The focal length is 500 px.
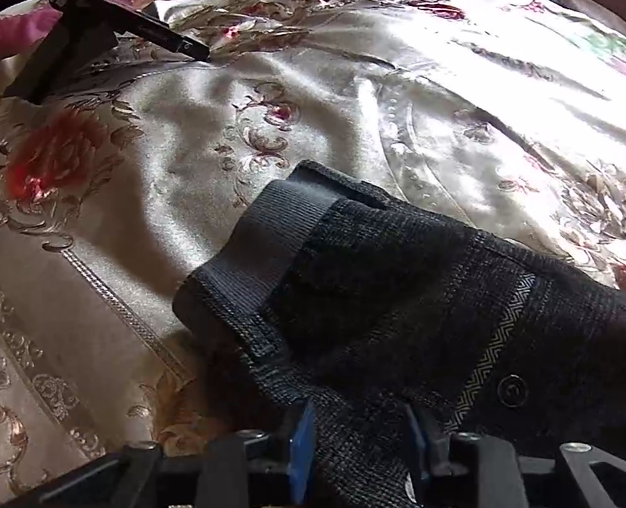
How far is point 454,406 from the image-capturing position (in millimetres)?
211

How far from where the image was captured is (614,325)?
0.225 m

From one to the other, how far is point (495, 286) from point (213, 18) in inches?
20.26

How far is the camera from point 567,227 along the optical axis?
326 millimetres

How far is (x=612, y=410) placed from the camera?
0.205 metres

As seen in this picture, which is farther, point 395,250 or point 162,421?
point 395,250

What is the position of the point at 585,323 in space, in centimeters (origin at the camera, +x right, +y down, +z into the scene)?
(13.8, 3.4, 22.5)

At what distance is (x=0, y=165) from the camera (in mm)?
320

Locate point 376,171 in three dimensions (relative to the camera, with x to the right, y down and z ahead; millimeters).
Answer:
(44, -58, 347)

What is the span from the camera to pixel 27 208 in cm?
29.1

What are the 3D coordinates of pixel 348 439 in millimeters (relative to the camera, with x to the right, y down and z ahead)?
(14, 76, 194)

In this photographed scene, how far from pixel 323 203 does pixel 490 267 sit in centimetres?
9.2

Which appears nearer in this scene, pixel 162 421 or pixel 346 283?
pixel 162 421

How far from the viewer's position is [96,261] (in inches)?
10.33

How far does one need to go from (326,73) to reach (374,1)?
0.307 m

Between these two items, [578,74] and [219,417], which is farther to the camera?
[578,74]

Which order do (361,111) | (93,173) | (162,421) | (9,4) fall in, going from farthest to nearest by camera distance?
1. (9,4)
2. (361,111)
3. (93,173)
4. (162,421)

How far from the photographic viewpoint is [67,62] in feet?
1.441

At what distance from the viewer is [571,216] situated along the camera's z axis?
13.42 inches

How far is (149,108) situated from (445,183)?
0.755 ft

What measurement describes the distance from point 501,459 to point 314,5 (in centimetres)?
66.0

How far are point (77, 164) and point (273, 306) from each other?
0.197 metres

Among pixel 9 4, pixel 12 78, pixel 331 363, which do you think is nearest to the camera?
pixel 331 363
